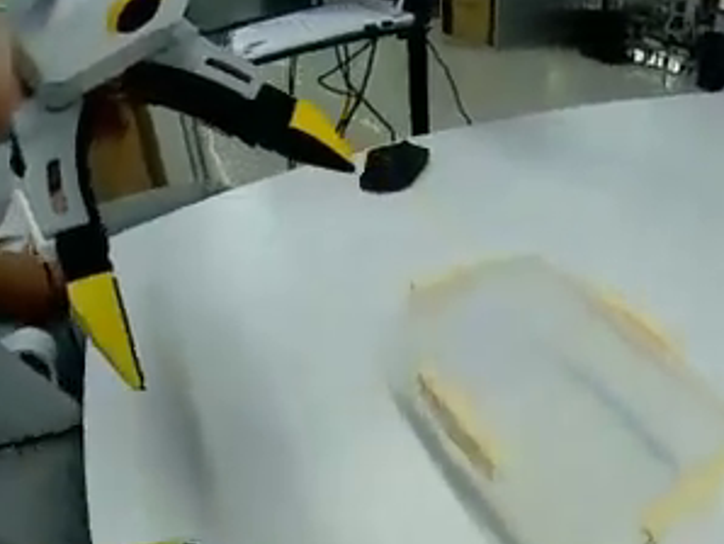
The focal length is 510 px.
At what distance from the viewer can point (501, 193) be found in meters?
0.509

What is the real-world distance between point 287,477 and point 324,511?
0.105 feet

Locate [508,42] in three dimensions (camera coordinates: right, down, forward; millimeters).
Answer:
(1228, -2110, 4189)

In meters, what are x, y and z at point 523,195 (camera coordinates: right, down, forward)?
(0.162, -0.080, 0.500)

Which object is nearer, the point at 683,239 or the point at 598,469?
the point at 598,469

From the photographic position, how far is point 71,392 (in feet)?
2.004

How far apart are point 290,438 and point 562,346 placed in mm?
188

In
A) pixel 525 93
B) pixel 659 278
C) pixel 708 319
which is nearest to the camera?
pixel 708 319

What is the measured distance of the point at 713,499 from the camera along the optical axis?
0.208 m

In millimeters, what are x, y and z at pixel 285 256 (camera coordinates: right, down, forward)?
(-70, -14, 464)

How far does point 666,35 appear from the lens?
3474mm

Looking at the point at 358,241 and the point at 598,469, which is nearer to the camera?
the point at 598,469

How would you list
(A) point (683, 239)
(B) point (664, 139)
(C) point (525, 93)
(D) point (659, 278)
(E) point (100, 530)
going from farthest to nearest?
(C) point (525, 93) > (B) point (664, 139) > (A) point (683, 239) > (D) point (659, 278) > (E) point (100, 530)

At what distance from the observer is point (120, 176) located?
175.3 centimetres

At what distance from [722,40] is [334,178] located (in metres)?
3.711

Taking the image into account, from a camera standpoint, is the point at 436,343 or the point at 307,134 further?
the point at 436,343

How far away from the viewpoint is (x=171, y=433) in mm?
313

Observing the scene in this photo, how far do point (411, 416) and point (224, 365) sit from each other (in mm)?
144

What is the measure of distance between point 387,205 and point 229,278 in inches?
6.85

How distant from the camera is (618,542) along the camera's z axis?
20.5 cm

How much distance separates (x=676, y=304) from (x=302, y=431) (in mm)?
287

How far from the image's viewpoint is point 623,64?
373.6 cm

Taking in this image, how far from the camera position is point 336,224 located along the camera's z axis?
0.496 m
